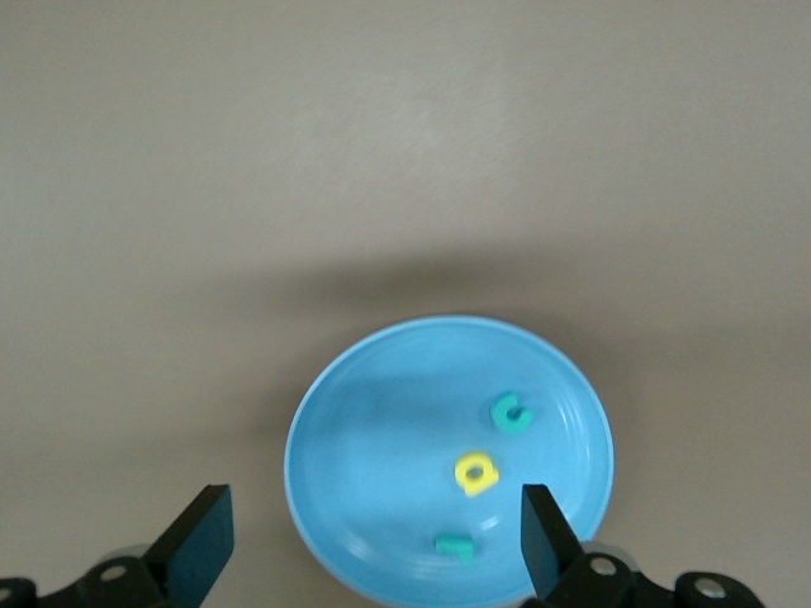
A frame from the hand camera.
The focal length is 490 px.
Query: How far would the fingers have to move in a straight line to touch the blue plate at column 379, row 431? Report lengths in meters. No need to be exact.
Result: around 0.14 meters
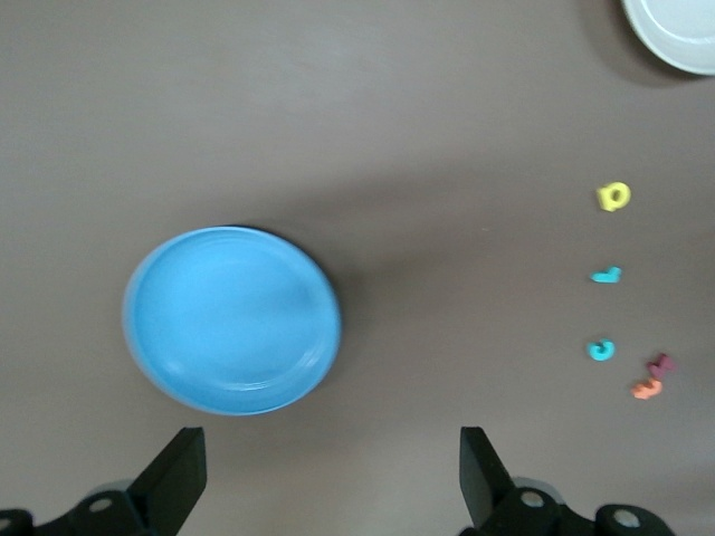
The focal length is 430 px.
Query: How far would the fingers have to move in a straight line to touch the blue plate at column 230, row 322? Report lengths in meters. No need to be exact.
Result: around 0.29 meters
